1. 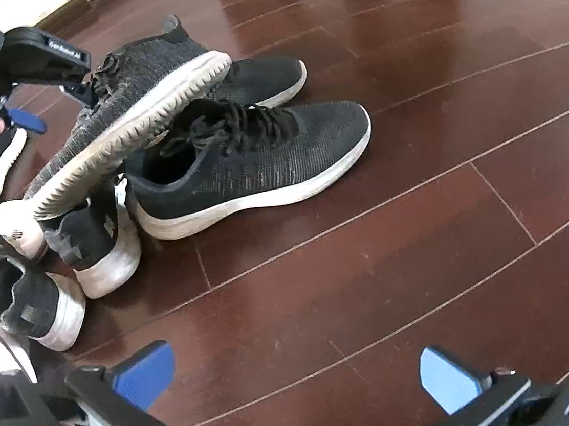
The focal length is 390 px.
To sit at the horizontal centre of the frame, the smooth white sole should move right.
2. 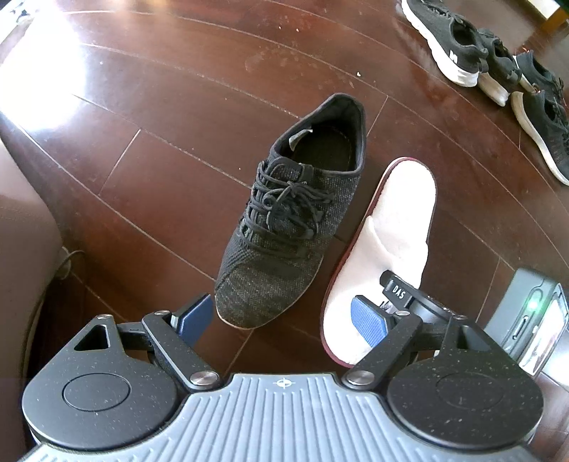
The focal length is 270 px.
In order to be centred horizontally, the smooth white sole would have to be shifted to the left.
